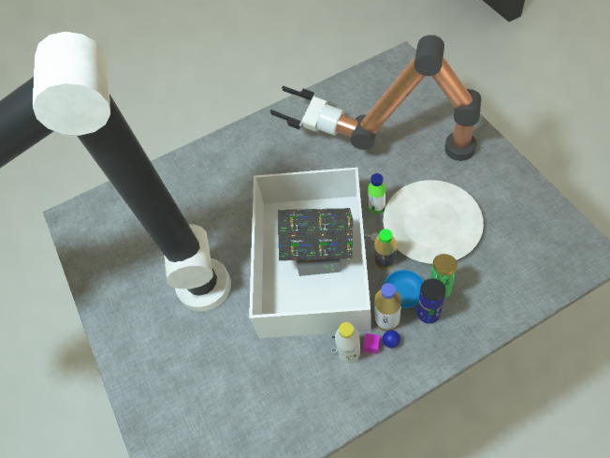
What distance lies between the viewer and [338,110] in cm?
150.2

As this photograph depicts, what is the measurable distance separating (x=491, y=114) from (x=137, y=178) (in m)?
1.89

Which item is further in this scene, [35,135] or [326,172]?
[326,172]

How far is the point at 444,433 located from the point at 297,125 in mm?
1072

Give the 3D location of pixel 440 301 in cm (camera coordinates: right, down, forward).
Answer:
(28.6, 15.2, 121.7)

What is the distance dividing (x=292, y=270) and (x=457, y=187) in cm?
47.7

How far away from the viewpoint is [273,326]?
4.226ft

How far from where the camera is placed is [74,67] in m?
0.80

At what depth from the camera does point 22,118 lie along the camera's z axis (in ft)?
2.74

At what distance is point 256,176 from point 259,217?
0.10m

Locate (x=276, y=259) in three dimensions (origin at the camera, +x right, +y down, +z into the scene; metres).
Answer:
(-0.071, 0.077, 1.446)

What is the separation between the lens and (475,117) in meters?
1.40

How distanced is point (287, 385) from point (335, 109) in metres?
0.71

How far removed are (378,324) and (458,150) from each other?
1.756ft

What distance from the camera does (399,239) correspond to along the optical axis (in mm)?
1428

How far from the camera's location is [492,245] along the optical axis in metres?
1.41

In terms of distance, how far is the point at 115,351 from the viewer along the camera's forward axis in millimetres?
1369

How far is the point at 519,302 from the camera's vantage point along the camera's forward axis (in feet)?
4.34

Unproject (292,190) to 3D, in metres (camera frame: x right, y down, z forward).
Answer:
(-0.032, -0.099, 1.491)
